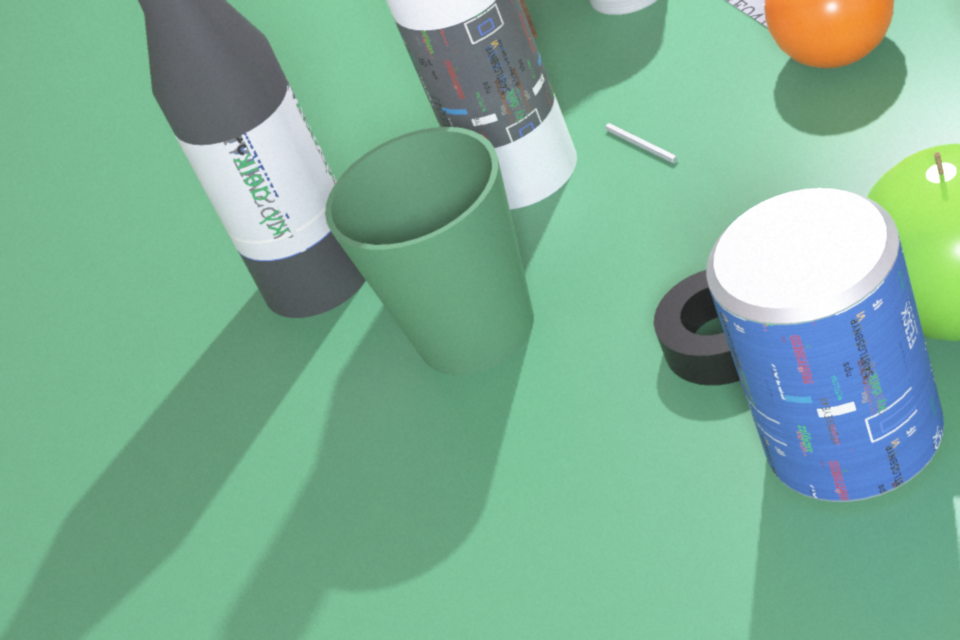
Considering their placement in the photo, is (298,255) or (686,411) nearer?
(686,411)

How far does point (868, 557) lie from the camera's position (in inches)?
30.32

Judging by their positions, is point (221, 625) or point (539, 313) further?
point (539, 313)

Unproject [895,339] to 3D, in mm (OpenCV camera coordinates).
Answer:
(157, 7, 744)

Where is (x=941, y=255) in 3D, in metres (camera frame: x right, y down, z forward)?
(0.185, -0.026, 0.787)

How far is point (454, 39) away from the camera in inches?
36.78

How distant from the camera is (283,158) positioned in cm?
93.6

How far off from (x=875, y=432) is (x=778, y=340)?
0.207 ft

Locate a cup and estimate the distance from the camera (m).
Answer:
(449, 268), 0.869 m

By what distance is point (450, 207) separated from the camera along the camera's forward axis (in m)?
0.934

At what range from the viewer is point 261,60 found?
914mm

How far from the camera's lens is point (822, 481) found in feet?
2.572

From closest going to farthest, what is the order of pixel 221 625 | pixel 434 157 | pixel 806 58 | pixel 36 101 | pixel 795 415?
pixel 795 415, pixel 221 625, pixel 434 157, pixel 806 58, pixel 36 101

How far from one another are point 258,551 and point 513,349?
0.151 metres

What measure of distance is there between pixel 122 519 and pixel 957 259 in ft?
1.327

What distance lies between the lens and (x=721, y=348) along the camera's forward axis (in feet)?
2.800

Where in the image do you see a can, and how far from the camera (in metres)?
(828, 343), 0.730 metres

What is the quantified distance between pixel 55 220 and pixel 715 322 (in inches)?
16.93

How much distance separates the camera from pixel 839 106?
97.8cm
